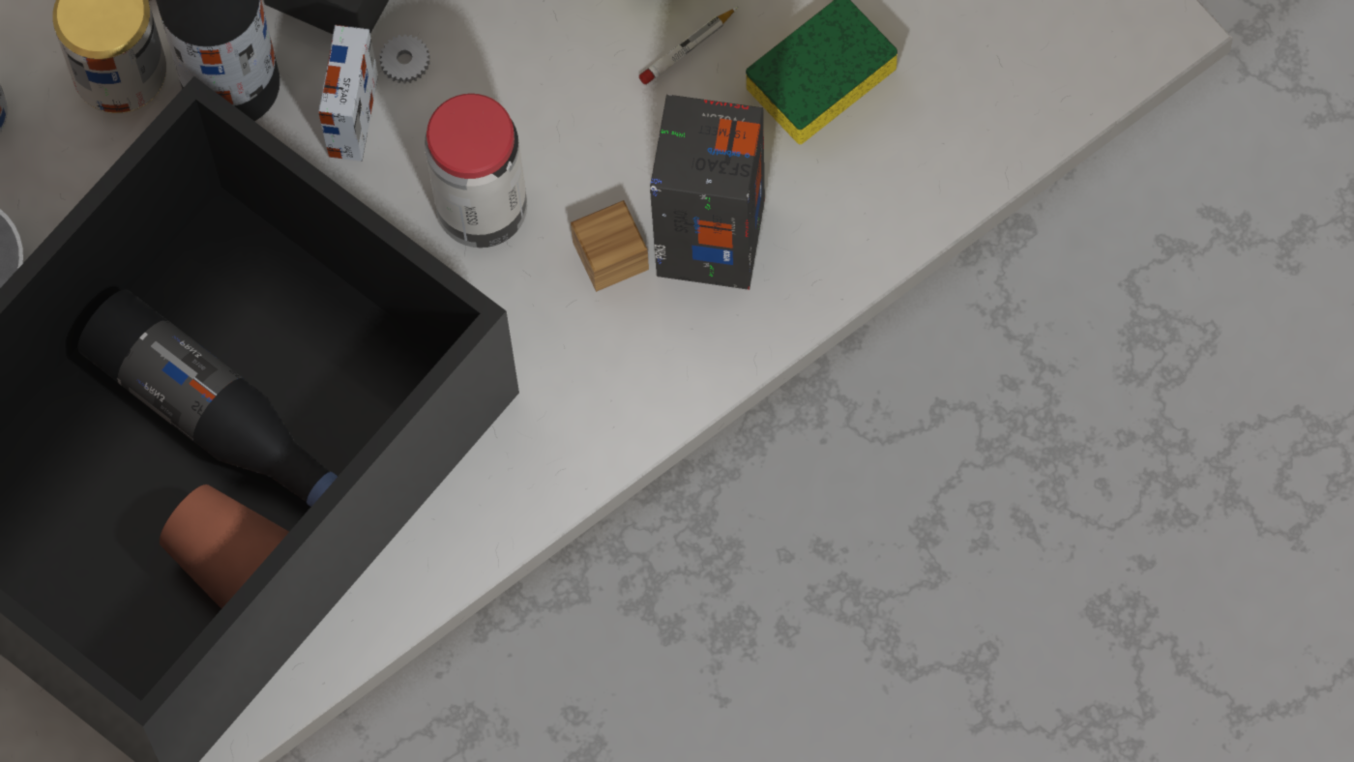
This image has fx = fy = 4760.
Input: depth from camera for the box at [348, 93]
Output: 3.60 metres
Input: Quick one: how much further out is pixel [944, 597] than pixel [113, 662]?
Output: 0.72 metres
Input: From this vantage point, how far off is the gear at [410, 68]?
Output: 3.69 metres
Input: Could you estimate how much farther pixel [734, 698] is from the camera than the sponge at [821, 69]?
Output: 0.57 metres
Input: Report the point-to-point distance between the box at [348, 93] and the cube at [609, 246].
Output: 0.23 metres
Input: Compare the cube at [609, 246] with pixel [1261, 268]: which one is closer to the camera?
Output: The cube at [609, 246]
